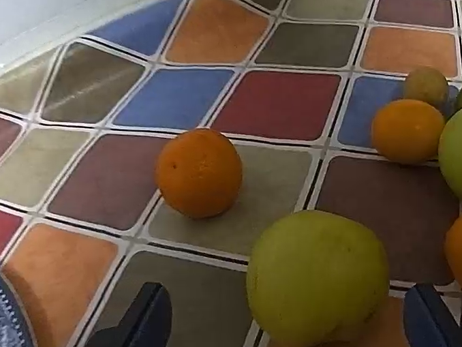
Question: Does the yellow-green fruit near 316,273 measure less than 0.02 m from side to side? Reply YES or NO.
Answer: NO

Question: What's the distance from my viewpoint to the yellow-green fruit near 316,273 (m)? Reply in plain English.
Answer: The camera is separated from the yellow-green fruit near 316,273 by 0.124 m.

